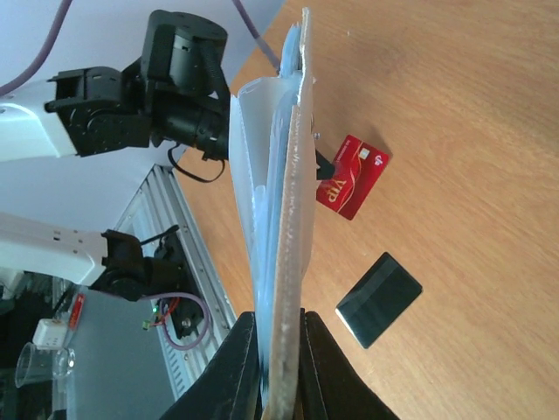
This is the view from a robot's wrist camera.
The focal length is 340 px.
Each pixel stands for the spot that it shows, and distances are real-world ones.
The distance of pixel (96, 136) from pixel (348, 103) is about thirty centimetres.
Straight-line distance, pixel (211, 78) to pixel (93, 123): twelve centimetres.
Of the two, pixel (348, 103) and pixel (96, 136), the farther is pixel (348, 103).
A string stretched from pixel (486, 187) to pixel (222, 248) would measure thirty-seven centimetres.
Along the camera's viewing axis, pixel (222, 248) is fifty-five centimetres out.
The range from the camera to pixel (211, 78) is thirty-three centimetres.
